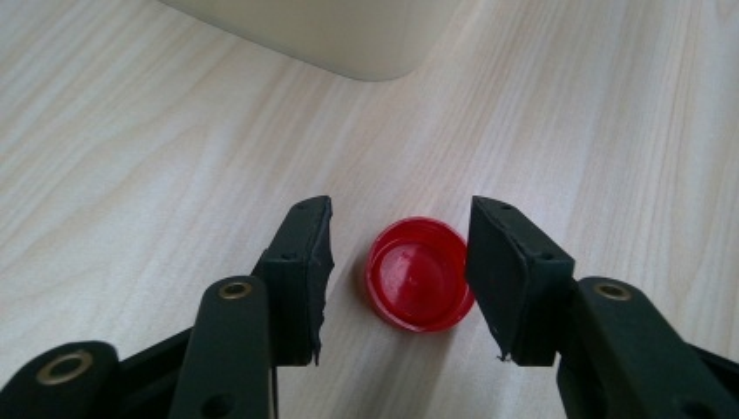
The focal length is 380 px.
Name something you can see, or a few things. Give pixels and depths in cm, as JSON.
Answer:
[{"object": "small red bottle cap", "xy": [419, 273], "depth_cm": 11.9}]

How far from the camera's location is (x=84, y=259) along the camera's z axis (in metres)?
0.117

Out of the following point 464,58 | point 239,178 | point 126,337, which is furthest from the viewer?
point 464,58

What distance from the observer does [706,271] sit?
12.7cm

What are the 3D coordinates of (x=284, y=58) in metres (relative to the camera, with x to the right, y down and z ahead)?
(-0.034, -0.061, 0.153)

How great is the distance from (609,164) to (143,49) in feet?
0.615

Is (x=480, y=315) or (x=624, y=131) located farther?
(x=624, y=131)

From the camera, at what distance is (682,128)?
150 mm

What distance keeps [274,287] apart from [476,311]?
0.070 metres

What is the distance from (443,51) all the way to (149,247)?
134 millimetres

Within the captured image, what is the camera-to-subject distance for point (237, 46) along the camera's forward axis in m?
0.154

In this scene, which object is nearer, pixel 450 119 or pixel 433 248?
pixel 433 248

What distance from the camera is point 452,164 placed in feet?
0.452

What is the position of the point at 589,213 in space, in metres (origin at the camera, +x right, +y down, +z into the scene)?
(0.078, 0.001, 0.133)

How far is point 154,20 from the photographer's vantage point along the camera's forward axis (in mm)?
157

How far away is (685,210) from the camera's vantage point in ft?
0.446

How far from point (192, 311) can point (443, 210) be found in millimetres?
86

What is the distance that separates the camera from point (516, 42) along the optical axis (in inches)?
6.42
